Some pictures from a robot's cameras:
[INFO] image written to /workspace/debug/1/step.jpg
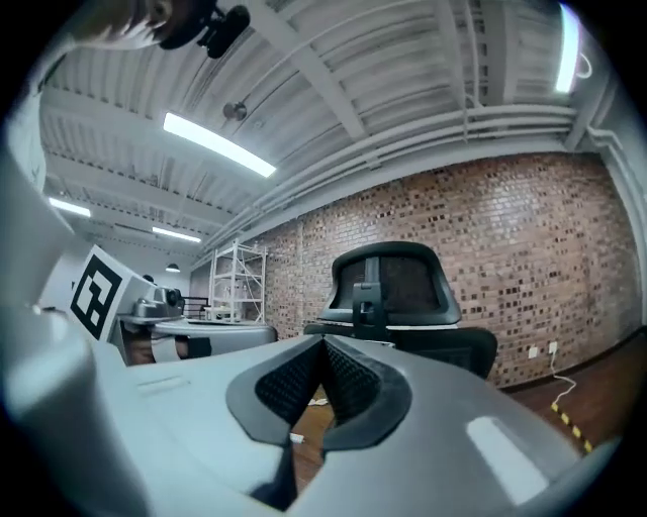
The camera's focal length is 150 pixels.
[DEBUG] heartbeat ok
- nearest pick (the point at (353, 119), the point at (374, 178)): The point at (353, 119)
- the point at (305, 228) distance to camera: 7.4ft
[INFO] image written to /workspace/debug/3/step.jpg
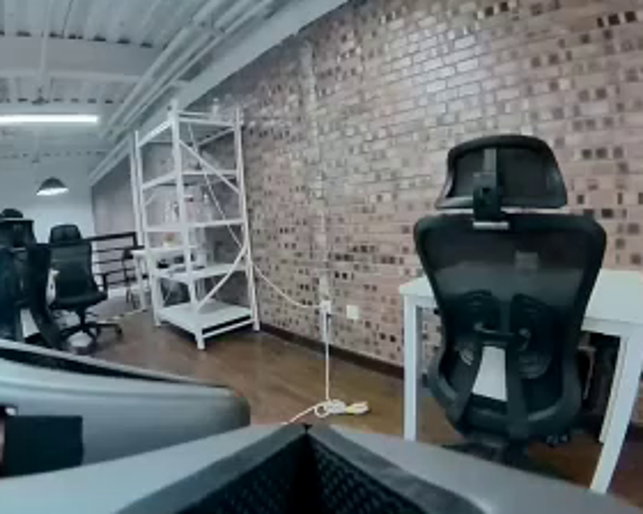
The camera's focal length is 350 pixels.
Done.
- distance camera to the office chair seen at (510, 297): 2.9ft
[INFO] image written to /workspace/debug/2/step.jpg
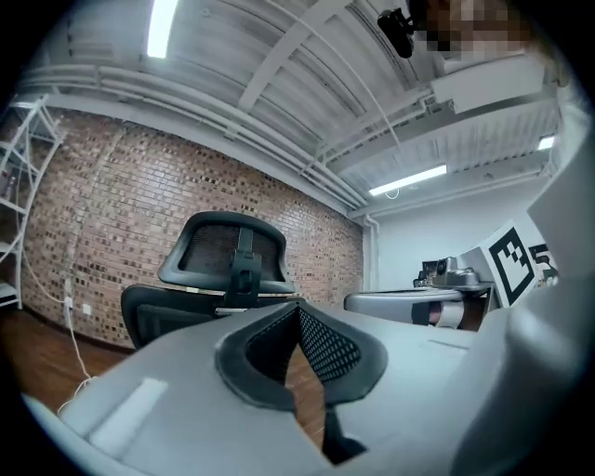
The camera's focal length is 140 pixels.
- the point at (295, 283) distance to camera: 6.2ft
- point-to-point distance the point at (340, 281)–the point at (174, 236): 8.7ft
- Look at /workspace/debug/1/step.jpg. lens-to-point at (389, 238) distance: 5.0ft
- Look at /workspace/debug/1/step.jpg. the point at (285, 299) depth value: 7.4ft
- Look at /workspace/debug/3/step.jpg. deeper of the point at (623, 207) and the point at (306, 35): The point at (306, 35)
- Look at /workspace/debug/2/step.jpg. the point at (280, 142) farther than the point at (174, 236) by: 2.3ft
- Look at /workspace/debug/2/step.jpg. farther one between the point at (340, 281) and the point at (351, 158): The point at (340, 281)
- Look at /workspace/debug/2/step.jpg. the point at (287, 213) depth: 6.6ft
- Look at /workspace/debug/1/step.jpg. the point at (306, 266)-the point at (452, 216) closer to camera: The point at (452, 216)
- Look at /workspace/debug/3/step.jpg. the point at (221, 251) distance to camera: 10.9ft
